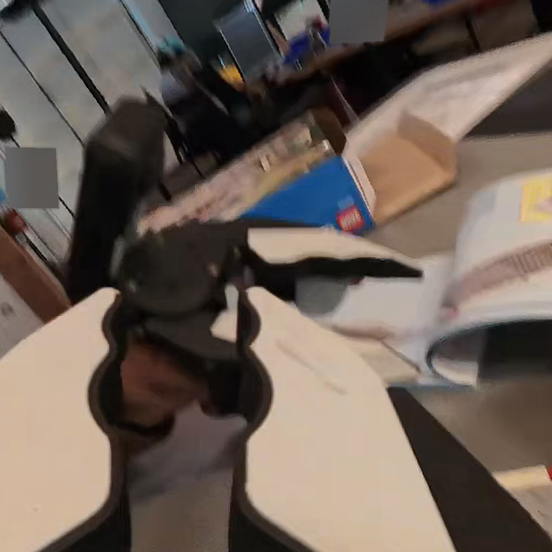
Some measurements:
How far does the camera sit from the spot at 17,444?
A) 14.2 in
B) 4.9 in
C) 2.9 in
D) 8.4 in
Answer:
C
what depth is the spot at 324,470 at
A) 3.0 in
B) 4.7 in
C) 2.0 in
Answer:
A
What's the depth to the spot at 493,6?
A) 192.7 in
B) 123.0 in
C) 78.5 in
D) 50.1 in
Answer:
A
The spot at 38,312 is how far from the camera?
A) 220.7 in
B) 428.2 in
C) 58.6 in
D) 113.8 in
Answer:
D
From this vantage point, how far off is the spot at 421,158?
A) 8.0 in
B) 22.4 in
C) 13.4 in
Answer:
B
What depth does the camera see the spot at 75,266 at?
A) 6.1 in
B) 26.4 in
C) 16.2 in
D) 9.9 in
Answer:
D
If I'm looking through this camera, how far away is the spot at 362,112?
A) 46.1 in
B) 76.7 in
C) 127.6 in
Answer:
C
